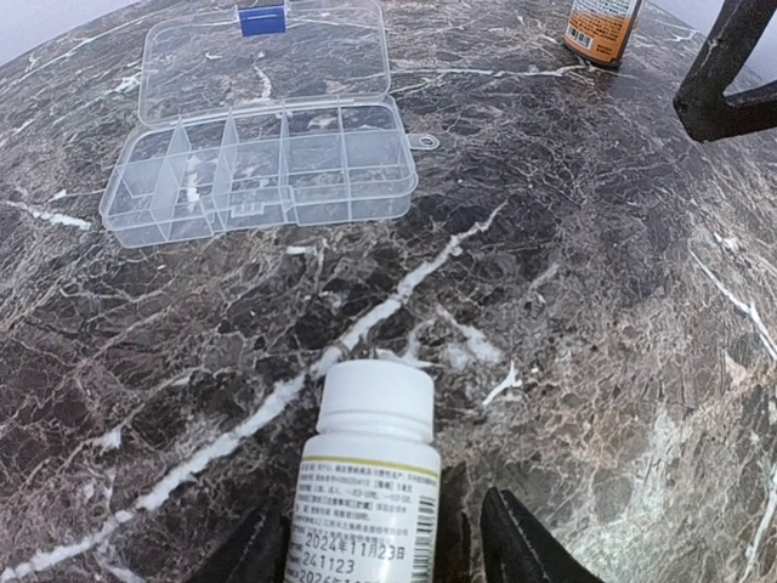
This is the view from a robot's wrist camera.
A graduated filter darkens the photo progressively toward its top edge. Which of the white cap at x=373, y=388 or the blue latch gets darkened more?
The blue latch

Is `depth(the blue latch) - depth(the bottle at x=368, y=485)` positive or negative?
Positive

Is the horizontal gap from the blue latch to the left edge bigger than half the image width?
No

In the picture, is moving to the blue latch from the centre a move away from or towards the right edge?
Away from

